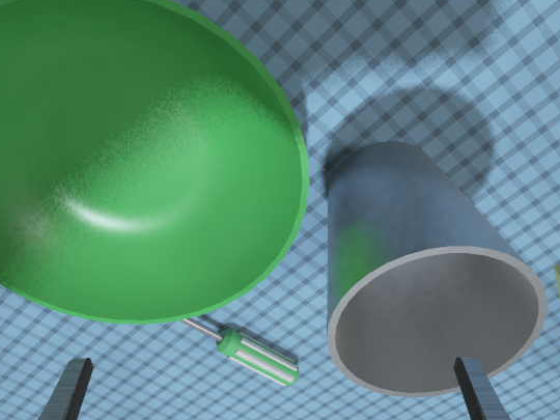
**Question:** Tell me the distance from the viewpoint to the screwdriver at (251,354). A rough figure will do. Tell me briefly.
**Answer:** That's 0.33 m.

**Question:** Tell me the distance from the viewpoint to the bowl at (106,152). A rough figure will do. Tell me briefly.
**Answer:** That's 0.26 m.

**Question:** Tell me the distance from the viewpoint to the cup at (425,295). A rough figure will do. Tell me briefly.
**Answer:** That's 0.26 m.

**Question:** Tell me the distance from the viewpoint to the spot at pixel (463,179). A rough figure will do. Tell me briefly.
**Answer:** That's 0.28 m.

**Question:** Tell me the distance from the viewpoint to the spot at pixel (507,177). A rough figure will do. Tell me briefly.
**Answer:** That's 0.28 m.

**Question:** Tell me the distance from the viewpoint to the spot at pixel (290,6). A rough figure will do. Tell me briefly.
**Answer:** That's 0.23 m.

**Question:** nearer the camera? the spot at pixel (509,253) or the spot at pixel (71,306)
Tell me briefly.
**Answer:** The closer one is the spot at pixel (509,253).

